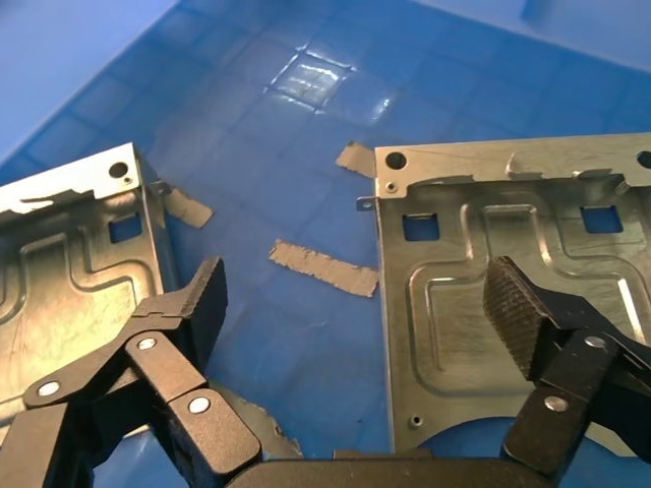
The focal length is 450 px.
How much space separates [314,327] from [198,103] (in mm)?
181

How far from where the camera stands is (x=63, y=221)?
10.48 inches

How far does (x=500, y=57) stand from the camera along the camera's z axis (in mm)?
307

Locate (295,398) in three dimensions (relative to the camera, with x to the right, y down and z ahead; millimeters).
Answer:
(-15, 79, 227)

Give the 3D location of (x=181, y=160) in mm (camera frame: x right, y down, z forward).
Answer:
(-96, -56, 297)

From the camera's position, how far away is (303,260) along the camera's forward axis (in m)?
0.257

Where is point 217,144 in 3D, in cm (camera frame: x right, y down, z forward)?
(-7.2, -6.6, 29.7)

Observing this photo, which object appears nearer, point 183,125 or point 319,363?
point 319,363

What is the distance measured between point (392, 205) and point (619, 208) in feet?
0.404

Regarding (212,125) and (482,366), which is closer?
(482,366)

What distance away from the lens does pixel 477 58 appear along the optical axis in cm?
30.8

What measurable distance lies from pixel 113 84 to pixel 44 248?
0.137 meters

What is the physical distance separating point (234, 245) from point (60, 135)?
16.3 centimetres

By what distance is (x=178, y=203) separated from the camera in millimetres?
283

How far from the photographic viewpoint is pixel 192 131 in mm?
304

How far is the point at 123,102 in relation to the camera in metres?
0.321

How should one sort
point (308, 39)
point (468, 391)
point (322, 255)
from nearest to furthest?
point (468, 391) < point (322, 255) < point (308, 39)

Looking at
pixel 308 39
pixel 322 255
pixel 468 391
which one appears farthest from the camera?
pixel 308 39

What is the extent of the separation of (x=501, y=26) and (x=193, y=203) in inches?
9.85

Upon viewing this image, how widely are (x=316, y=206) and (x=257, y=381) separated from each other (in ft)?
0.350

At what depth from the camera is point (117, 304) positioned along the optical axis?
24.2 centimetres

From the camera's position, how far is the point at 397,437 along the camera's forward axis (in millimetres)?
201

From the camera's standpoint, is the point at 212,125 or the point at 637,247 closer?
the point at 637,247
